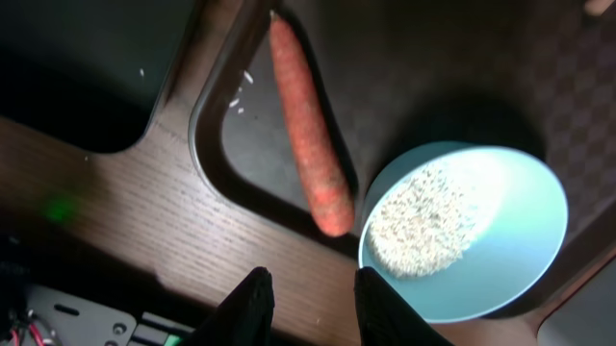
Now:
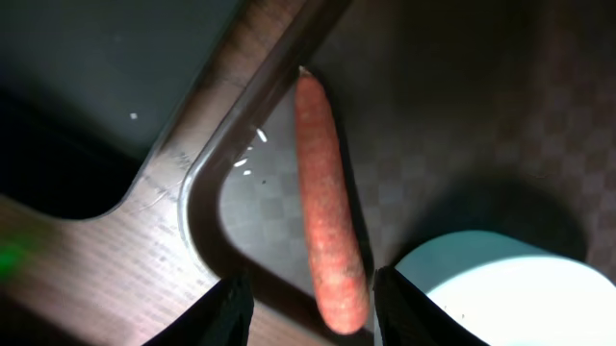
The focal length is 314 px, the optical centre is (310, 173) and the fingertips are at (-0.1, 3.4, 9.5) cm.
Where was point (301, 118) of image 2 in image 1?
[276, 56]
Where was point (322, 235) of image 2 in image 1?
[306, 153]
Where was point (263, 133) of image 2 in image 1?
[249, 74]
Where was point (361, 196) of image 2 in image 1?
[338, 121]
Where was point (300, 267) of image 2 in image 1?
[296, 188]
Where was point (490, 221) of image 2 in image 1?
[456, 132]
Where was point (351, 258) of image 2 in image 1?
[333, 170]
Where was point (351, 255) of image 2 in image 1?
[332, 167]
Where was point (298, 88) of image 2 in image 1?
[272, 30]
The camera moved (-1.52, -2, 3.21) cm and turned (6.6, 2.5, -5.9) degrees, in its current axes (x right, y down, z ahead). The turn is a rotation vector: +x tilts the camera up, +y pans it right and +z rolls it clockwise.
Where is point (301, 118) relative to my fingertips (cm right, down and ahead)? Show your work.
In image 1: (276, 56)
Lens distortion: small
Without the rotation = (276, 56) rotated by (-6.6, -2.5, 5.9) degrees = (274, 92)
Disparity in x = 274 - 301 = -27 px
Pixels from centre = 274 - 310 = -36 px
Depth = (focal length · move right - pixels from centre · move ahead) / disparity = (314 · (-1.52) - (-36) · 3.21) / (-27) = (-477.28 - (-115.56)) / (-27) = -361.72 / (-27) = 13.4 cm
Right of the camera = (x - centre x) · depth / focal length = (301 - 310) · 13.4 / 314 = -0.4 cm
Down from the camera = (y - centre y) · depth / focal length = (118 - 173) · 13.4 / 314 = -2.3 cm
Offset = (right, down, depth) - fingertips = (-0.4, -2.3, 13.4) - (-0.1, 3.4, 9.5) = (-0.3, -5.7, 3.9) cm
Between the fingers? no
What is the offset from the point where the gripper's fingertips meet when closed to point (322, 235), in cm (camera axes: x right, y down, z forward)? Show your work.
In image 1: (306, 153)
Lens distortion: small
Without the rotation = (306, 153) rotated by (-6.6, -2.5, 5.9) degrees = (293, 188)
Disparity in y = 188 - 235 = -47 px
Pixels from centre = 188 - 173 = 15 px
Depth = (focal length · move down - pixels from centre · move ahead) / disparity = (314 · (-2) - 15 · 3.21) / (-47) = (-628 - 48.15) / (-47) = -676.15 / (-47) = 14.4 cm
Right of the camera = (x - centre x) · depth / focal length = (322 - 310) · 14.4 / 314 = 0.6 cm
Down from the camera = (y - centre y) · depth / focal length = (235 - 173) · 14.4 / 314 = 2.8 cm
Offset = (right, down, depth) - fingertips = (0.6, 2.8, 14.4) - (-0.1, 3.4, 9.5) = (0.7, -0.6, 4.9) cm
Between the fingers? no
